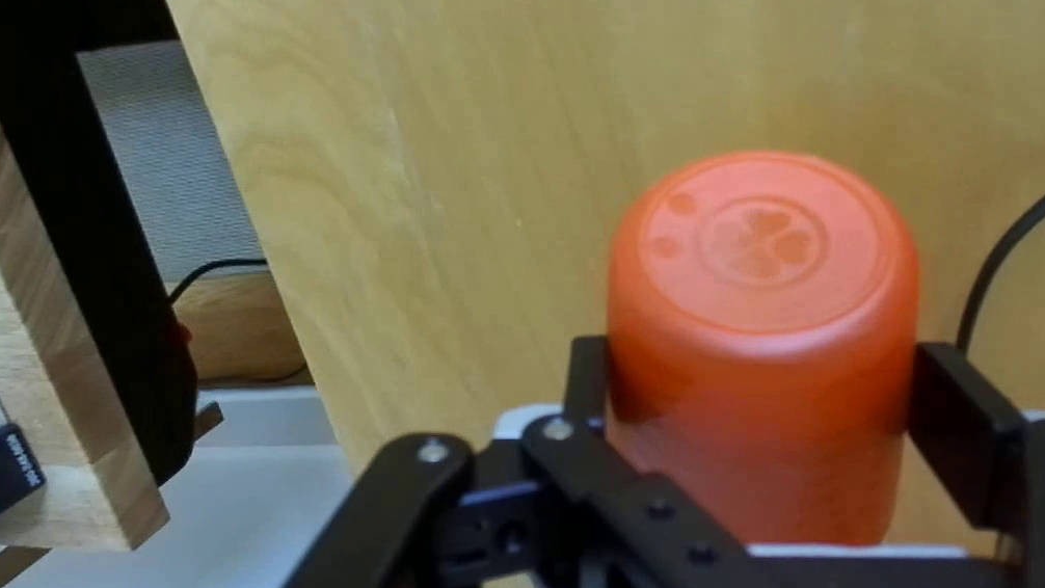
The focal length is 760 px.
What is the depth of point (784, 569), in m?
0.092
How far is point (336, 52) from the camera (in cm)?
23.6
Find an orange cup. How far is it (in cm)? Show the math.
Location: (764, 264)
Opposite edges: (610, 344), (912, 350)
Size in pixels = sqrt((912 - 610)**2 + (350 - 344)**2) = 302 px
Real size ~ 5.5 cm
Distance from the camera = focal length * real size / size in pixels = 760 * 5.5 / 302 = 13.8 cm
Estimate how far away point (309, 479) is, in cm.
107.9
